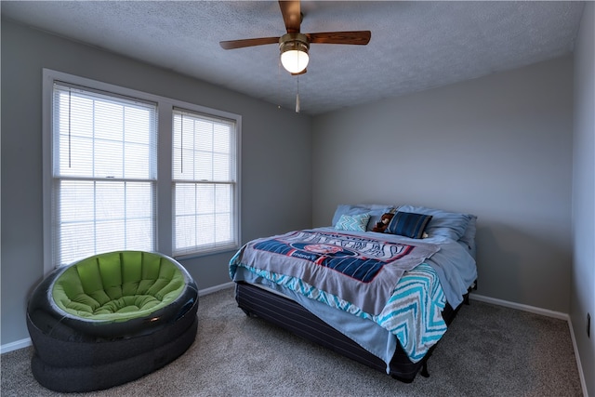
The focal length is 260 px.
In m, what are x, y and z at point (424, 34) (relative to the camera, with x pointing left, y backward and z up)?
(-1.08, -2.25, 1.39)

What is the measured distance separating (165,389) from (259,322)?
1018mm

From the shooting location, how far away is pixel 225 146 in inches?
141

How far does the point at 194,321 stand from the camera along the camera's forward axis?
88.8 inches

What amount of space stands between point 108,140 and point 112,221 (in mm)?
803

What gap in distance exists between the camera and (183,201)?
320 centimetres

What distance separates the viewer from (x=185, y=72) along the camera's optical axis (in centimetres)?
304

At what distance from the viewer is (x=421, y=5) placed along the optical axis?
1.89 m

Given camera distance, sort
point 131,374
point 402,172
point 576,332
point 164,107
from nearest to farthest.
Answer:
point 131,374, point 576,332, point 164,107, point 402,172

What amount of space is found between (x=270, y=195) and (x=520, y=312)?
3.32 m

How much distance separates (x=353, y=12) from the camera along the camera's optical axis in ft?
6.52

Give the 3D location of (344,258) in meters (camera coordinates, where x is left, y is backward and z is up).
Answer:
(-0.36, -2.02, -0.46)

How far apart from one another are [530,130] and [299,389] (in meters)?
3.33

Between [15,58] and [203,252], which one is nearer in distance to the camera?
[15,58]

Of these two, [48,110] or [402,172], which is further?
[402,172]

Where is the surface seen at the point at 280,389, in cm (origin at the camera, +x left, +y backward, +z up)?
(11, -174, -125)

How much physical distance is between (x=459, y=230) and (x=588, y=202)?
1.17 meters

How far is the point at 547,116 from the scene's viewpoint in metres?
2.72

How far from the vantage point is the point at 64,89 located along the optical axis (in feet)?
7.78

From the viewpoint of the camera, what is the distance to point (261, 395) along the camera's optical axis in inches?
66.4

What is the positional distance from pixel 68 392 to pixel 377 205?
3.50 meters

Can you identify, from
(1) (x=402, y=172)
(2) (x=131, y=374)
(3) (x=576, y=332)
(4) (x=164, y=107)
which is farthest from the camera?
(1) (x=402, y=172)
